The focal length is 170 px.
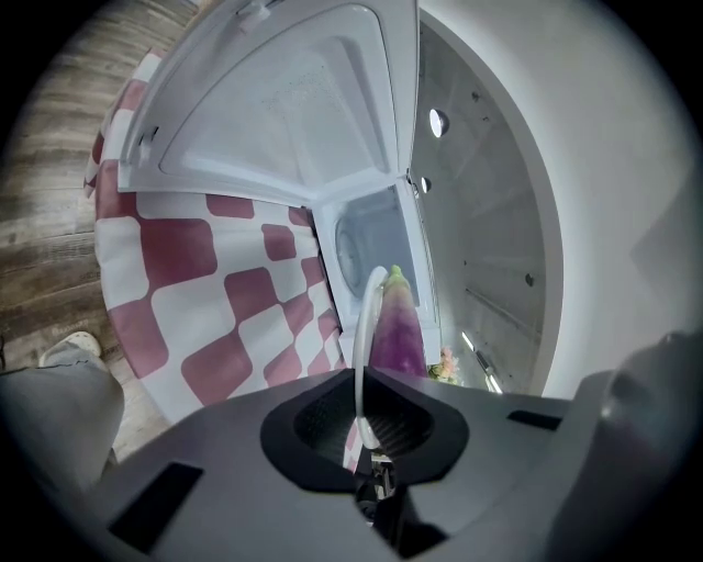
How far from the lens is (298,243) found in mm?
341

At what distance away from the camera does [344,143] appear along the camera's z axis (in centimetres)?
17.2

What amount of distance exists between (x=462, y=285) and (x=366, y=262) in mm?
5476

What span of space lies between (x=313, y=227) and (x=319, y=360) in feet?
1.051

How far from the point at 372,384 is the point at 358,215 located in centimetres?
58.0

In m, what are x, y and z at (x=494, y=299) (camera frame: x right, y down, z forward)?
(3.340, 0.388, 3.223)

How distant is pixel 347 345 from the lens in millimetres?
410

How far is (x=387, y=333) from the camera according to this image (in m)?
0.124

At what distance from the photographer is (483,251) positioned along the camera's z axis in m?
3.378

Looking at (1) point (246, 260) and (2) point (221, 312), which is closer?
(2) point (221, 312)

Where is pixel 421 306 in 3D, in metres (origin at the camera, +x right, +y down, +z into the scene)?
(0.155, 0.055, 0.362)

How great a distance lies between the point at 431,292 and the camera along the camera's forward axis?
0.349m

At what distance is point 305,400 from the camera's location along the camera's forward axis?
0.067m

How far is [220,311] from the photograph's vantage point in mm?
164

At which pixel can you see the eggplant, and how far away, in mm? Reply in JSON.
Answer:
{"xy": [398, 330], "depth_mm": 121}

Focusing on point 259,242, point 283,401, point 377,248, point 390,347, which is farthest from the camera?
point 377,248

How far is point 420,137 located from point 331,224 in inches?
227.97

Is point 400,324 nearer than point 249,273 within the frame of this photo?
Yes
